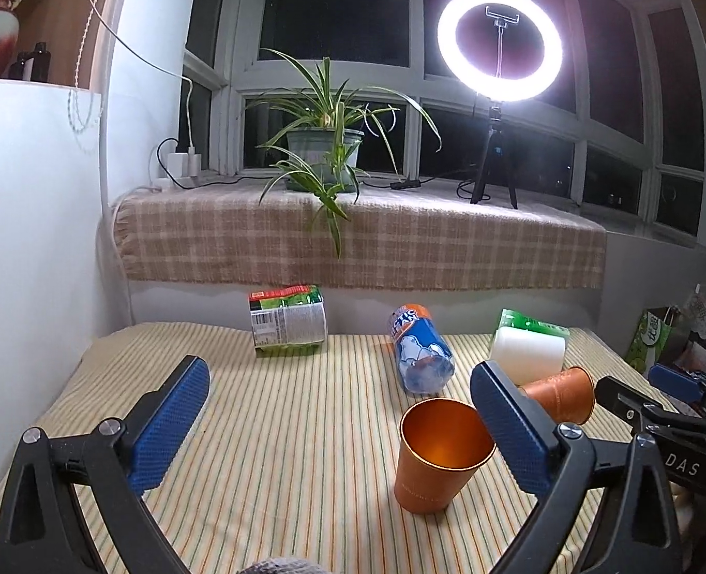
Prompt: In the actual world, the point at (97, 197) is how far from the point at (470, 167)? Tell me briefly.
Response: They're about 129.1 centimeters apart.

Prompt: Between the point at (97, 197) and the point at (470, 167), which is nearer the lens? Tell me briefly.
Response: The point at (97, 197), I think.

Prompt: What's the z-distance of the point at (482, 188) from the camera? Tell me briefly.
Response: 55.1 centimeters.

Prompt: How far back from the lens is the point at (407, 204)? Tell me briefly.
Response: Roughly 46.7 centimeters.

